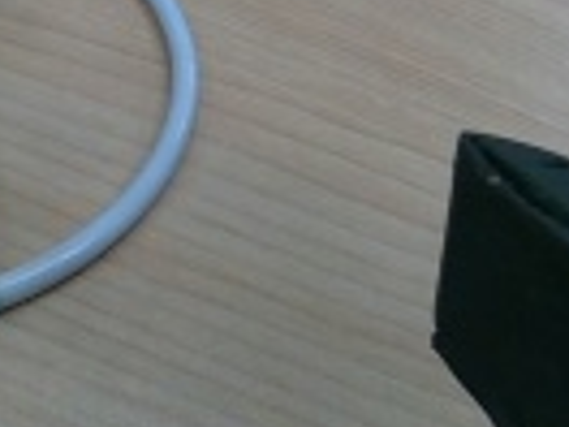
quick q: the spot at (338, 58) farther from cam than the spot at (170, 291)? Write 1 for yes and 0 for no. 1
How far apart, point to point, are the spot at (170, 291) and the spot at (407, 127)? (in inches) 2.6
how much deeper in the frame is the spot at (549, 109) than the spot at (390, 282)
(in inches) 1.5
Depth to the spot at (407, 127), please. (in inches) 8.1
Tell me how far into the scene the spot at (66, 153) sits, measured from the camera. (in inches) 7.1
